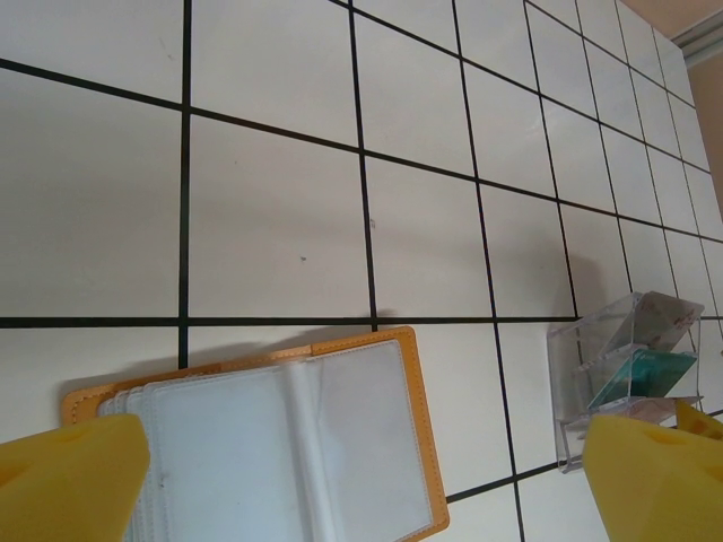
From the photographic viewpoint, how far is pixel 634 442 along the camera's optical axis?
0.079m

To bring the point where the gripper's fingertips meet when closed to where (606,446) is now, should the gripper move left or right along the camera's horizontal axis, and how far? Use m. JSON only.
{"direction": "right", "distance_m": 0.047}

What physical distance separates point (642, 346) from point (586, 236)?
0.426 ft

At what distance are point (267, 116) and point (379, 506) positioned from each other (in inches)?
8.09

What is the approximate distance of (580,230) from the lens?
0.384 meters

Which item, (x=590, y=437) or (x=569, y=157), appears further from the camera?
(x=569, y=157)

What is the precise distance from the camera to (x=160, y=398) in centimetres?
17.1

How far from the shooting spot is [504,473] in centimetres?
27.5

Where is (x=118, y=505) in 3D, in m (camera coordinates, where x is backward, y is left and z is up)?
(-0.086, 0.047, -0.045)

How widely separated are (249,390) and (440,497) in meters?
0.124

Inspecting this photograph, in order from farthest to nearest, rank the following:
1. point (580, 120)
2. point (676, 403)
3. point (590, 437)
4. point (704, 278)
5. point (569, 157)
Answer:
point (704, 278) → point (580, 120) → point (569, 157) → point (676, 403) → point (590, 437)

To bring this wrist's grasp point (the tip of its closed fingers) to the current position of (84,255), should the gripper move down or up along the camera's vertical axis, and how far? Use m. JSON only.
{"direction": "up", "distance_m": 0.041}

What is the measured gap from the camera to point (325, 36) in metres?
0.266

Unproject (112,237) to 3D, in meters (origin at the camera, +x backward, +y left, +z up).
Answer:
(-0.180, 0.100, 0.015)

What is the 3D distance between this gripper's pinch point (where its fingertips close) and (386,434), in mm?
147

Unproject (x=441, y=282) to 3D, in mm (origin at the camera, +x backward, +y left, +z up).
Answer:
(-278, -51, -6)

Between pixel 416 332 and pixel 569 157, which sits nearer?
pixel 416 332

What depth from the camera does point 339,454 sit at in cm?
21.1

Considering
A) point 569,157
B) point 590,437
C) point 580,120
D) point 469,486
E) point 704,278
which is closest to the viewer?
point 590,437

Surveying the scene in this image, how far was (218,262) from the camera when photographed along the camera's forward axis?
20.2 cm

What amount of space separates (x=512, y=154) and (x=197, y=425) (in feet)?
0.974

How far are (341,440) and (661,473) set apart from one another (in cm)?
16.0

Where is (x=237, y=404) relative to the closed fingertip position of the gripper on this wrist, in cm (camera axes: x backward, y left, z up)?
(-9.2, 5.2, -2.0)

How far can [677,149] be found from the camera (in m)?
0.559

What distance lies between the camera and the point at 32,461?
2.84 inches

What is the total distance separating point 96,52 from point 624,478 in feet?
0.776

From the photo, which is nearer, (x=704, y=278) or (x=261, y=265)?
(x=261, y=265)
